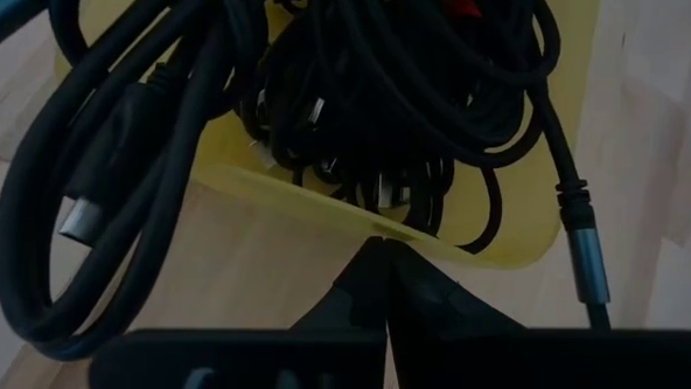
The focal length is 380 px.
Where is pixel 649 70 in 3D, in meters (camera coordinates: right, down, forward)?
(0.177, -0.072, 0.214)

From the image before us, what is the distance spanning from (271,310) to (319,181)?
0.053 metres

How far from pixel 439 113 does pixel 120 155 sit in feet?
0.249

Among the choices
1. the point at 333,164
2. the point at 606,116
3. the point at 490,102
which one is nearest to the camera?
the point at 490,102

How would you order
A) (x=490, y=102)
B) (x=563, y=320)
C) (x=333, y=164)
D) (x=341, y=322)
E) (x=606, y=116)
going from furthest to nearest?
(x=606, y=116) > (x=563, y=320) > (x=333, y=164) > (x=490, y=102) > (x=341, y=322)

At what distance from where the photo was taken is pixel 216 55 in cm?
7.8

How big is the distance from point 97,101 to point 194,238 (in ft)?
0.270

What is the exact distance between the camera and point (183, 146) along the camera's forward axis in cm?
7.2

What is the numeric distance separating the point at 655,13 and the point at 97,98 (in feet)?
0.974

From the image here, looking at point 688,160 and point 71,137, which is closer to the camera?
point 71,137

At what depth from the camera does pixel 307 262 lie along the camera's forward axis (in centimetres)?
15.3

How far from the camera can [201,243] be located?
14.7cm

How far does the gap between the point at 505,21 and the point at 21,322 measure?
0.441ft

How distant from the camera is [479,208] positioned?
17.2cm

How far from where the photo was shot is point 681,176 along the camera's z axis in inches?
7.95

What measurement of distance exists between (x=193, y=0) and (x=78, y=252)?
0.354 ft

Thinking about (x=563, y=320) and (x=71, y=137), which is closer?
(x=71, y=137)

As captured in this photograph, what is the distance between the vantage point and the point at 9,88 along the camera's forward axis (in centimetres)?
14.4

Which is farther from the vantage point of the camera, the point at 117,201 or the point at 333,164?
the point at 333,164

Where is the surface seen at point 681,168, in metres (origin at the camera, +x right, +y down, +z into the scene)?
(0.186, -0.014, 0.203)

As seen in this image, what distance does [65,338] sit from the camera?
66mm

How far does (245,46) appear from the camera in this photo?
8.1 cm

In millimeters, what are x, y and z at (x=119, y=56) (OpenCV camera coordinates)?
(-45, -28, 76)
